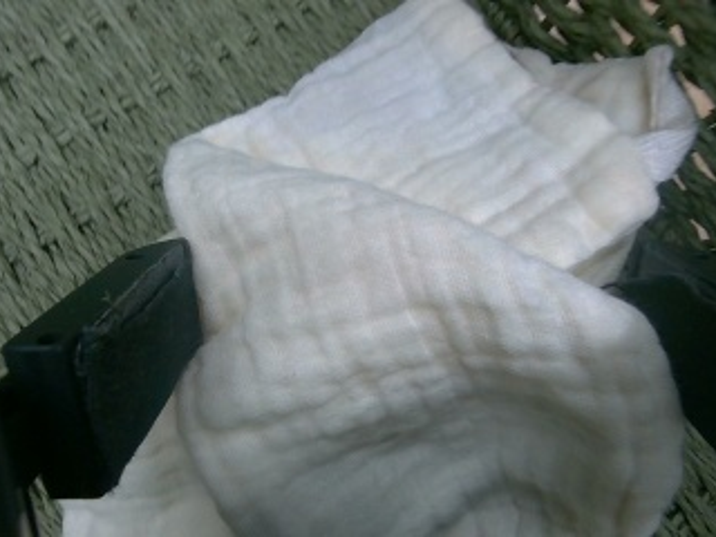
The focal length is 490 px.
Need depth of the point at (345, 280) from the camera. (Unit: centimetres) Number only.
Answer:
8.6
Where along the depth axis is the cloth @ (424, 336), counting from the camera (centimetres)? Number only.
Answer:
8.3
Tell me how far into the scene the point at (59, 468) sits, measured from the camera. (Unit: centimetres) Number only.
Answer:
6.5
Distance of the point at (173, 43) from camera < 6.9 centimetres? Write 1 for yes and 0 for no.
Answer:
0
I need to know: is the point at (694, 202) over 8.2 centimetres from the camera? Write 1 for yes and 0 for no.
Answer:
1
